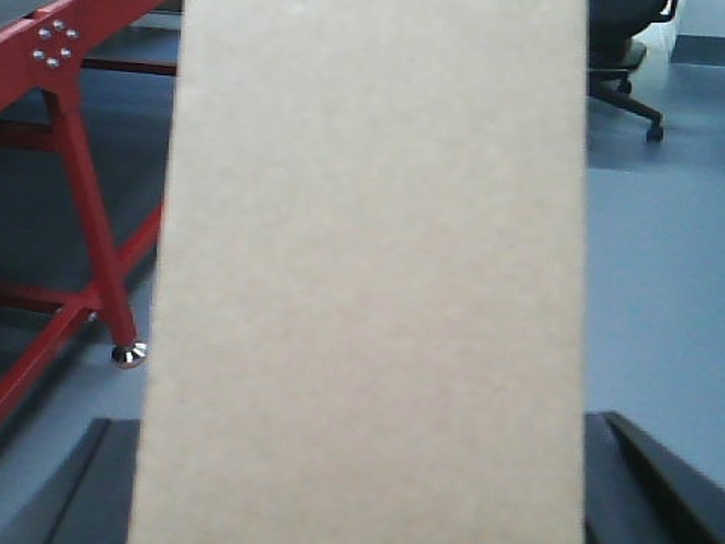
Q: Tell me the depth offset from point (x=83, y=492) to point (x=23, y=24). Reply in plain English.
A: 0.945 metres behind.
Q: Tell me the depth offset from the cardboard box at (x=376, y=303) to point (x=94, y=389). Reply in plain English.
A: 1.536 metres behind.
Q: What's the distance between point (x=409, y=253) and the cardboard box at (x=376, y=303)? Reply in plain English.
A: 0.007 metres or so.
